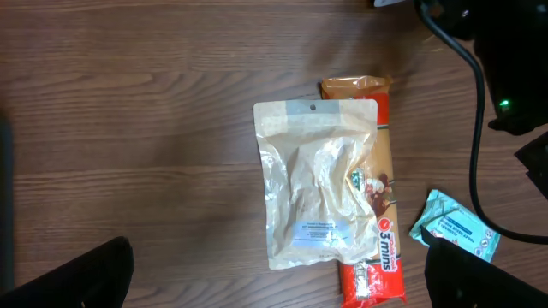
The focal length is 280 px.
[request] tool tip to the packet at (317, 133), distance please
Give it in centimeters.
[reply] about 27.2 cm
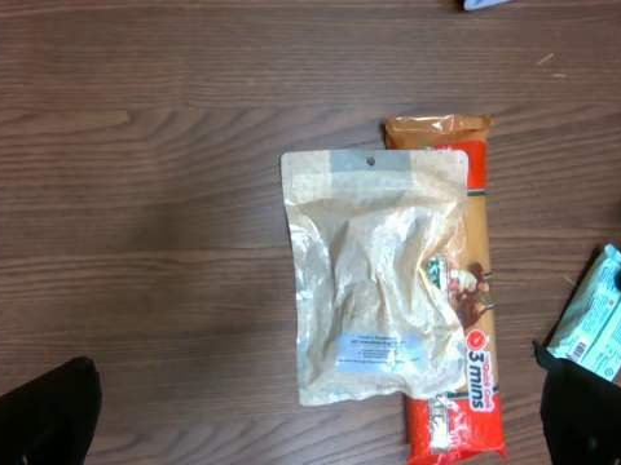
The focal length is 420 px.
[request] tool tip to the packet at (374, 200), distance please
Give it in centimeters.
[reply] about 29.1 cm
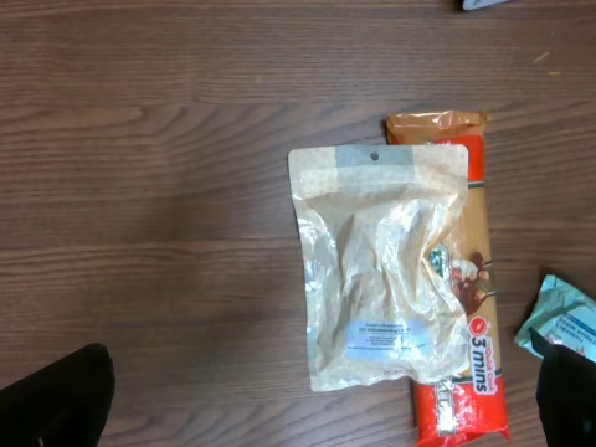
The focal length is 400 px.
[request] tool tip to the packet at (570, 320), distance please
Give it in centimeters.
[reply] about 39.6 cm
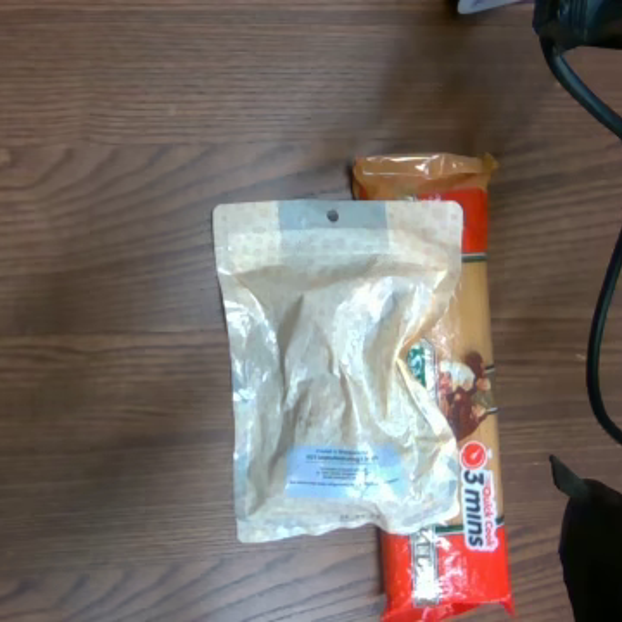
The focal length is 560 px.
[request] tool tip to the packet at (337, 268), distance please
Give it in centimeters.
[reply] about 28.9 cm
